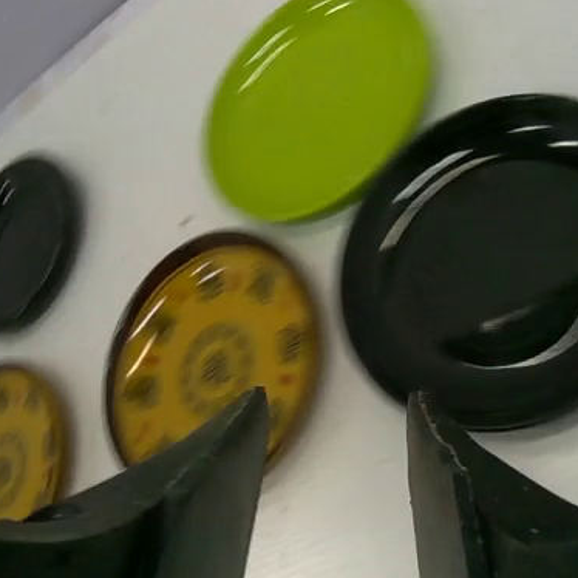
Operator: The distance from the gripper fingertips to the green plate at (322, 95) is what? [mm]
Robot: 251
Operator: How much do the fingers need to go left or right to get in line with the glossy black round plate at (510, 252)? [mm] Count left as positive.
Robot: -70
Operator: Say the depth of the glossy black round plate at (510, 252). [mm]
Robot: 262
